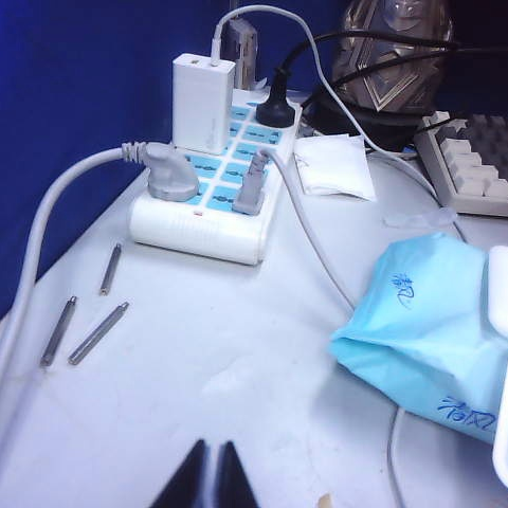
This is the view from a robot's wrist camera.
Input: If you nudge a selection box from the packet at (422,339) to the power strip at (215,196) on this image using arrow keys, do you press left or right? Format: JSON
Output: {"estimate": "left"}
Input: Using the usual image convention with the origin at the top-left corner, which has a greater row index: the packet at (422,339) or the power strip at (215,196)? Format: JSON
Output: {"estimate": "the packet"}
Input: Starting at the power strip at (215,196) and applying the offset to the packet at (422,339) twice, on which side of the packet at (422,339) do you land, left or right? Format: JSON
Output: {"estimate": "right"}
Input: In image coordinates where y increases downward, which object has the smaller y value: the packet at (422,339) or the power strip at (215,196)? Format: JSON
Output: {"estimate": "the power strip"}
